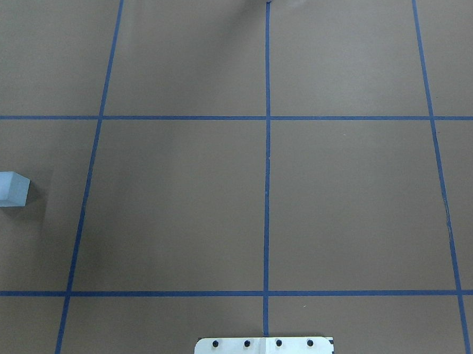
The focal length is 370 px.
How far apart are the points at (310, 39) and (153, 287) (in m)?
0.71
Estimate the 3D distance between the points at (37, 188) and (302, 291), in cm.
62.3
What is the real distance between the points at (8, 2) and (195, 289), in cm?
94.0
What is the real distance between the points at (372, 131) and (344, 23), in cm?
32.6
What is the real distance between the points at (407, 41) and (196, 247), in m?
0.75
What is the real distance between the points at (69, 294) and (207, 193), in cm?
34.0
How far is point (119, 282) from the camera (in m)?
0.76
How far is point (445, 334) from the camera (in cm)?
73.5
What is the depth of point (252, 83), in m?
0.93
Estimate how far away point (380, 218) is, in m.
0.82
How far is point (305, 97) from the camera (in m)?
0.93
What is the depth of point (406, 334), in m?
0.74
